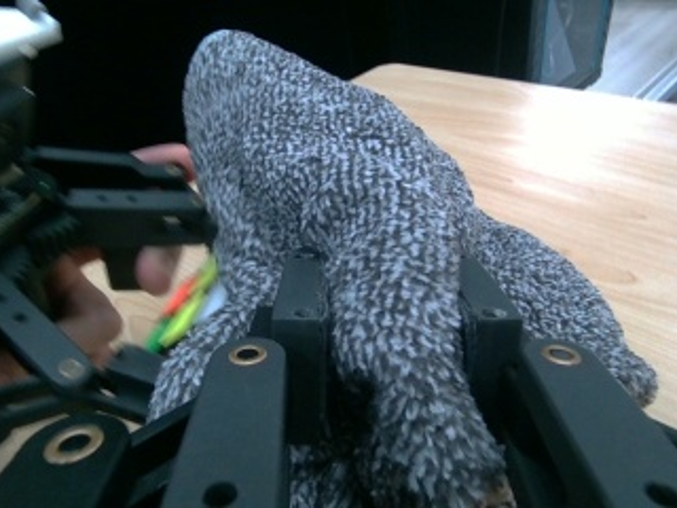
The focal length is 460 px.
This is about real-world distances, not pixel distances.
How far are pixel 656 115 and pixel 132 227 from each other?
0.453 metres

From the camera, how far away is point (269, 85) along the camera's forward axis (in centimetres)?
13.9

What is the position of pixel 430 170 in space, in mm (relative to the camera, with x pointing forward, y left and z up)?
(111, -22, 20)

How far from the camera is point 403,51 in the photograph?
143.4 cm

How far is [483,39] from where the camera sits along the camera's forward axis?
132.4 cm

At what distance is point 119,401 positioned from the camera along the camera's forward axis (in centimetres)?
14.2

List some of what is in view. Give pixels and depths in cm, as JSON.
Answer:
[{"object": "grey knitted cloth", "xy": [369, 212], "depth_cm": 9.4}]

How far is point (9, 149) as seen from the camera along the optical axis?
5.93 inches

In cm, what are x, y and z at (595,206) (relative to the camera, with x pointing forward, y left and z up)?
(33.4, -18.7, 3.5)

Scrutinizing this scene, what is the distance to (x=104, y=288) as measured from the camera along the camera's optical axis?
35.9cm

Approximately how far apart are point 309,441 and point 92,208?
5.57 inches

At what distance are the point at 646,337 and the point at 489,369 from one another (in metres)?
0.220

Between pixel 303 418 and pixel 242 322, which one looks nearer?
pixel 303 418

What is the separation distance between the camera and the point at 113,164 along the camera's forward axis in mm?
193

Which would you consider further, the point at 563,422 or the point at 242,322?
the point at 242,322

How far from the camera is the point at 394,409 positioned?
0.070m

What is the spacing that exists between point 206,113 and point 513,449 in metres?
0.134

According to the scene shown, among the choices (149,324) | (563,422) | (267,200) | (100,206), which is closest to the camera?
(563,422)
